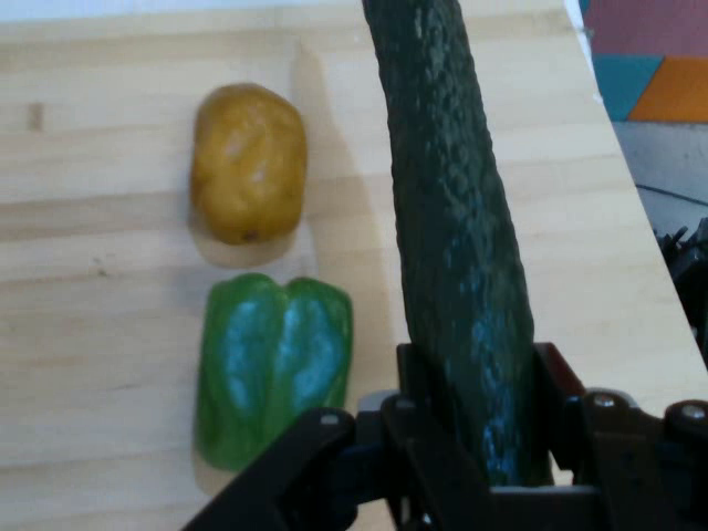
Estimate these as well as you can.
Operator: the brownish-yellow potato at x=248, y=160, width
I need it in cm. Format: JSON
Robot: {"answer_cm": 5.7}
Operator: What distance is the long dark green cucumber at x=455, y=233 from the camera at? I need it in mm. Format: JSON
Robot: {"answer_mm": 168}
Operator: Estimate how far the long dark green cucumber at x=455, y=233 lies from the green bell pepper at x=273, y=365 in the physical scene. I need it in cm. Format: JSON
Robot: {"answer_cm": 11.7}
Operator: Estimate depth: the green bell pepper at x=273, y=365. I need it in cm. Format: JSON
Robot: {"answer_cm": 25.9}
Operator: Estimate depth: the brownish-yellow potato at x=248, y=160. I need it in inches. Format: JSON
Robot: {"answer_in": 12.8}
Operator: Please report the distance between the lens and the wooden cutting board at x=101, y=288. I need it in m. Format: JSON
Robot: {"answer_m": 0.348}
